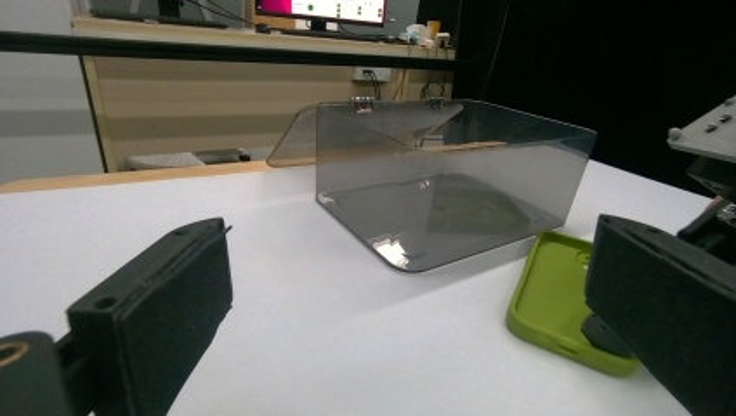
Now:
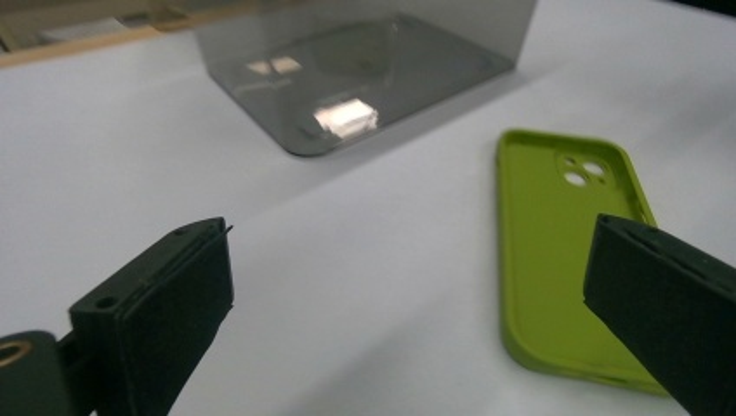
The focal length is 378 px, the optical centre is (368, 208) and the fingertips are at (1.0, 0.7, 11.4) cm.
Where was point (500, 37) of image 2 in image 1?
[552, 201]
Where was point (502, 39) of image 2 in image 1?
[553, 202]
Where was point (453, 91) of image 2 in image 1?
[516, 236]
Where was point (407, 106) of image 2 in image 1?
[485, 242]
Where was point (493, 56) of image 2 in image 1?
[545, 214]
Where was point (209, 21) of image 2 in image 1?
[332, 161]
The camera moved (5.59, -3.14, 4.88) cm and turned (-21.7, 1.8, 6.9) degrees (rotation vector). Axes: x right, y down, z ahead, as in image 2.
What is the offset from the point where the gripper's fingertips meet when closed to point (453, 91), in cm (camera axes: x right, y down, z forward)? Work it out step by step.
Match in image 1: (516, 236)
Lens distortion: small
With the camera's turn undone = (516, 236) rotated by (21.7, -1.8, -6.9) degrees = (503, 71)
Shift in x = 503 - 453 = 50 px
Pixels from centre = 503 - 368 = 135 px
Depth = (focal length * move right - pixels from centre * move ahead) / shift = (378 * 5.59 - 135 * 4.88) / 50 = (2113.02 - 658.8) / 50 = 1454.22 / 50 = 29.1 cm
Right of the camera = (x - centre x) * depth / focal length = (453 - 368) * 29.1 / 378 = 6.5 cm
Down from the camera = (y - centre y) * depth / focal length = (91 - 208) * 29.1 / 378 = -9.0 cm
Offset = (right, down, depth) - fingertips = (6.5, -9.0, 29.1) - (1.0, 0.7, 11.4) = (5.5, -9.7, 17.7) cm
Is that point where the fingertips would close? no
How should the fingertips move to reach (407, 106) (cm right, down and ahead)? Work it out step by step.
Match in image 1: (485, 242)
Lens distortion: small
With the camera's turn undone = (485, 242) rotated by (21.7, -1.8, -6.9) degrees = (471, 82)
Shift in x = 471 - 407 = 64 px
Pixels from centre = 471 - 368 = 103 px
Depth = (focal length * move right - pixels from centre * move ahead) / shift = (378 * 5.59 - 103 * 4.88) / 64 = (2113.02 - 502.64) / 64 = 1610.38 / 64 = 25.2 cm
Right of the camera = (x - centre x) * depth / focal length = (407 - 368) * 25.2 / 378 = 2.6 cm
Down from the camera = (y - centre y) * depth / focal length = (106 - 208) * 25.2 / 378 = -6.8 cm
Offset = (right, down, depth) - fingertips = (2.6, -6.8, 25.2) - (1.0, 0.7, 11.4) = (1.6, -7.5, 13.8) cm
Is that point where the fingertips would close? no
